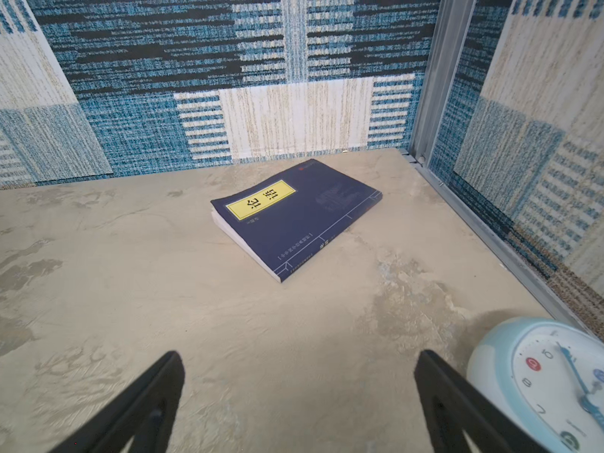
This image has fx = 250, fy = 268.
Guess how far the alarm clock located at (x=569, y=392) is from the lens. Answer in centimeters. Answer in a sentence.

Along the camera's viewing axis, the alarm clock located at (x=569, y=392) is 16 cm out.

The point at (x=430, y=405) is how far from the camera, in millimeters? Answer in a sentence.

The depth of the point at (x=430, y=405) is 88 mm.

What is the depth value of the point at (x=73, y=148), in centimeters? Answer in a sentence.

From where the picture was taken, the point at (x=73, y=148) is about 42 cm away.

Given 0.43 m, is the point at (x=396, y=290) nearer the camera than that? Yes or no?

yes

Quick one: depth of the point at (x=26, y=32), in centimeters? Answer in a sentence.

The depth of the point at (x=26, y=32) is 34 cm.

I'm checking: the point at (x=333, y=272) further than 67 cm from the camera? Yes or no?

no

